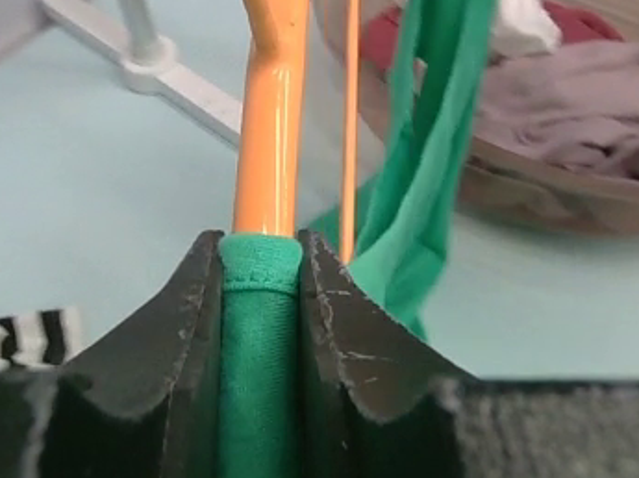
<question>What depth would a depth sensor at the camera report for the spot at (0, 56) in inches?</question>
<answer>Approximately 28.8 inches.</answer>
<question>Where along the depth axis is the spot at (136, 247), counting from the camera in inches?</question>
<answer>It's about 22.9 inches away.</answer>
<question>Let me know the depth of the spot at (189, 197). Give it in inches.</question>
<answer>It's 24.0 inches away.</answer>
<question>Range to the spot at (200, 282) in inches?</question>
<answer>Close to 4.4 inches.</answer>
